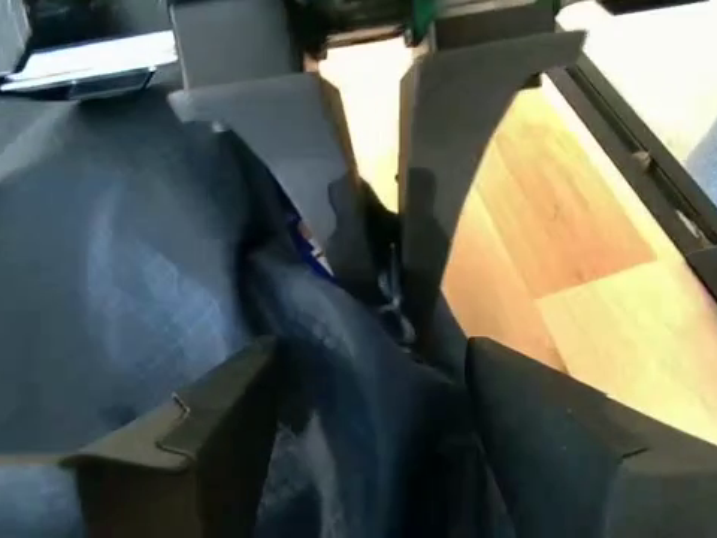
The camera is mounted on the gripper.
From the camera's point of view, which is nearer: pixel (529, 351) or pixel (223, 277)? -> pixel (223, 277)
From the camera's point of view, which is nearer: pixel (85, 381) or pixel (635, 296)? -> pixel (85, 381)
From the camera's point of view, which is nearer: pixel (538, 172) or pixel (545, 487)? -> pixel (545, 487)
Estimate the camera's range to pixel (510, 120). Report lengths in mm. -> approximately 240 millimetres
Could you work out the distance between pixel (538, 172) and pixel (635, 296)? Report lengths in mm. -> approximately 68 millimetres
